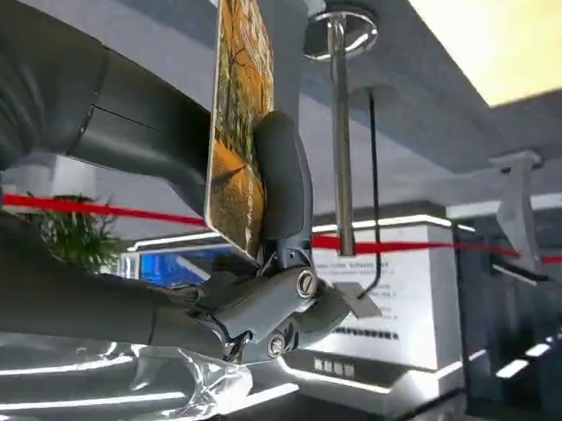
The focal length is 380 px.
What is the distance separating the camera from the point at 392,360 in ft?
16.317

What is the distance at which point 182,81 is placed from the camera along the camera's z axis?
6.198 feet

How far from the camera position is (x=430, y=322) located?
15.693 feet

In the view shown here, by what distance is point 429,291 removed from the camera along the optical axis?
4.849 m

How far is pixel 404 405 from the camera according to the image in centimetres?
467.5

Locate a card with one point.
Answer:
(234, 141)

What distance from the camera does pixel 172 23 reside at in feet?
4.818

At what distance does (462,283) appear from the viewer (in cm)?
542.8
